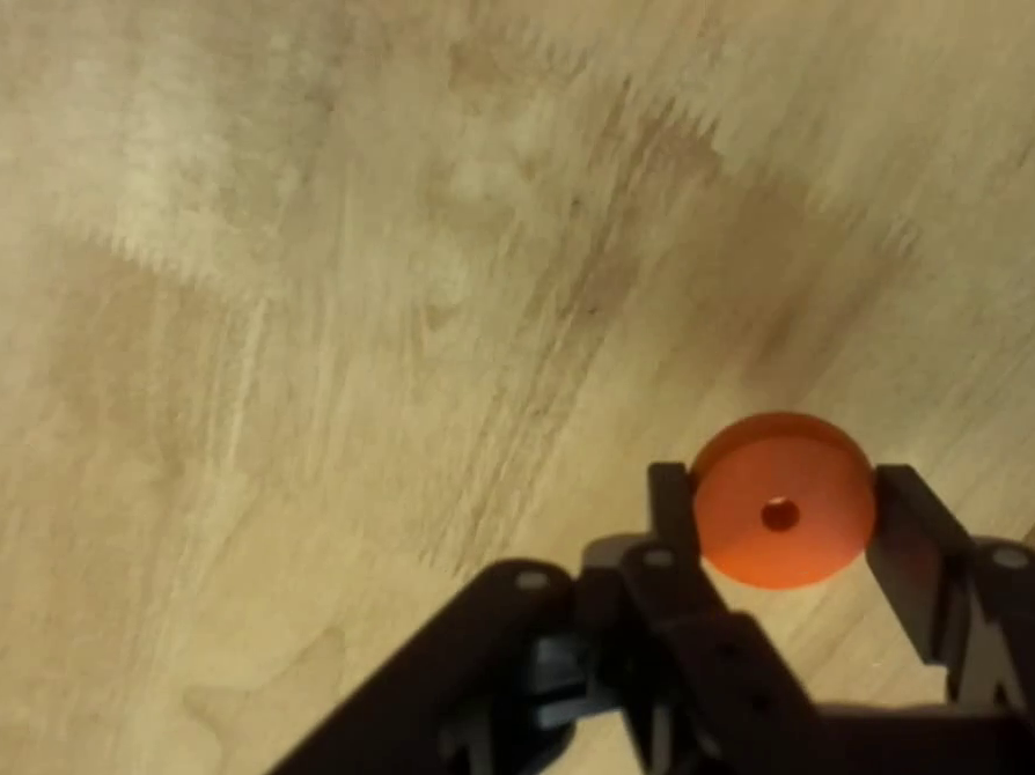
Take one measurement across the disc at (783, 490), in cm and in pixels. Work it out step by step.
Actual span ≈ 3.5 cm
Opposite edges: (779, 412), (789, 589)
Span in the image = √((789 - 779)² + (589 - 412)²) = 177 px
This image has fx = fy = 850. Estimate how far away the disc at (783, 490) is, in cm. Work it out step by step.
Distance from the camera = focal length × actual span / span in the image = 850 × 3.5 / 177 = 16.8 cm
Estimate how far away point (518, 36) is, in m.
0.166
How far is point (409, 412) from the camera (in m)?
0.208
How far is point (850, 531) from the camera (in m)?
0.163
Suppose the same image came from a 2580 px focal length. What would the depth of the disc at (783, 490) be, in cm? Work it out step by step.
Distance from the camera = focal length × actual span / span in the image = 2580 × 3.5 / 177 = 51.0 cm
